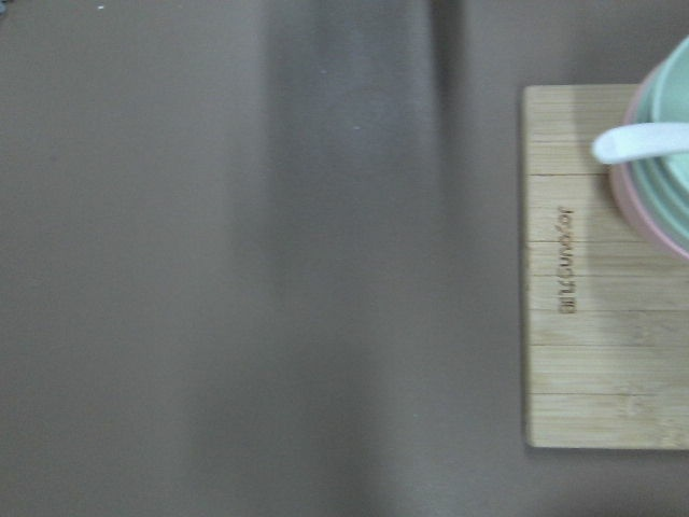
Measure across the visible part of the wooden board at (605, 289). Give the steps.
Real size ~ 23.8 cm
Endpoints: (605, 85), (605, 447)
Size in pixels = 447 - 85 = 362 px
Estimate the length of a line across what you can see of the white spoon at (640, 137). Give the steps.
Real size ~ 1.7 cm
Endpoints: (638, 124), (643, 158)
Size in pixels = sqrt((643 - 638)**2 + (158 - 124)**2) = 34 px
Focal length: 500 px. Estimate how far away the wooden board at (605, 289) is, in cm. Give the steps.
Depth = focal length * real size / size in pixels = 500 * 23.8 / 362 = 32.9 cm
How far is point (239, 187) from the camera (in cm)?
35.7
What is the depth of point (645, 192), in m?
0.255
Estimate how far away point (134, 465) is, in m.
0.342
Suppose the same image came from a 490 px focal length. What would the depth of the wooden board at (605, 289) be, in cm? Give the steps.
Depth = focal length * real size / size in pixels = 490 * 23.8 / 362 = 32.2 cm
